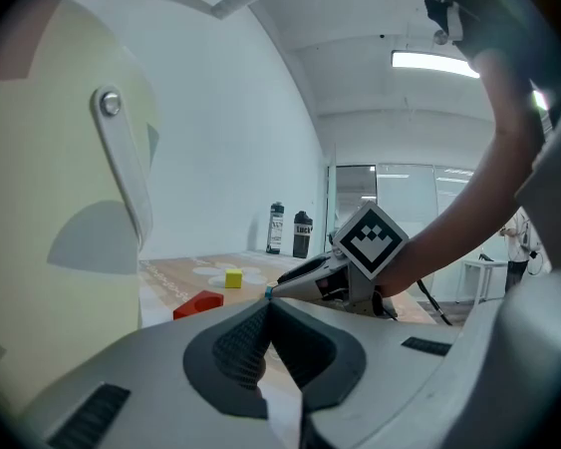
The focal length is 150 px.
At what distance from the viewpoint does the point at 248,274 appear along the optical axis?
36.5 cm

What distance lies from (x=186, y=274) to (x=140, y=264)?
0.409ft

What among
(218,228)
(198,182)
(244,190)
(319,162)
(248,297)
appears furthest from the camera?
(319,162)

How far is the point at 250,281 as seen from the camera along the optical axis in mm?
319

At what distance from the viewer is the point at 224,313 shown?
80 mm

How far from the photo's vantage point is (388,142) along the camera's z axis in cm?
231.1

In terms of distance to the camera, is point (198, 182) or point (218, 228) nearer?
point (198, 182)

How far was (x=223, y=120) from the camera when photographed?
1.702 ft

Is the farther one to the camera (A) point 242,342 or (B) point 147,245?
(B) point 147,245

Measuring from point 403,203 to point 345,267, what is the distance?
3.222m

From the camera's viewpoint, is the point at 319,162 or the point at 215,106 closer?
the point at 215,106

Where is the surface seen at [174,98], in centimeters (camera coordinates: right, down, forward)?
(-32.8, -39.6, 32.0)

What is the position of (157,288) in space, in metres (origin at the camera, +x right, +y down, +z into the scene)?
(-0.200, 0.108, 0.193)

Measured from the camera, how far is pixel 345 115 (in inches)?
98.99

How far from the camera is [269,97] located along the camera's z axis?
0.818 metres

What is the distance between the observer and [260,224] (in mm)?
836

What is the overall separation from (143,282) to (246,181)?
1.953ft

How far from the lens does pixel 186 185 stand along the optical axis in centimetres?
41.8

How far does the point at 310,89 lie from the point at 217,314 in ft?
10.676

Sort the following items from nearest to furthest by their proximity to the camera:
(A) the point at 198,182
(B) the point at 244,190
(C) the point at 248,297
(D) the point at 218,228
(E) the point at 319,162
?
1. (C) the point at 248,297
2. (A) the point at 198,182
3. (D) the point at 218,228
4. (B) the point at 244,190
5. (E) the point at 319,162

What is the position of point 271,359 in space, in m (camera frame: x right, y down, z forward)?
(-0.007, 0.127, 0.113)

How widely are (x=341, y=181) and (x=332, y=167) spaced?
0.349 meters

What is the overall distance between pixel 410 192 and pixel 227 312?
11.275ft
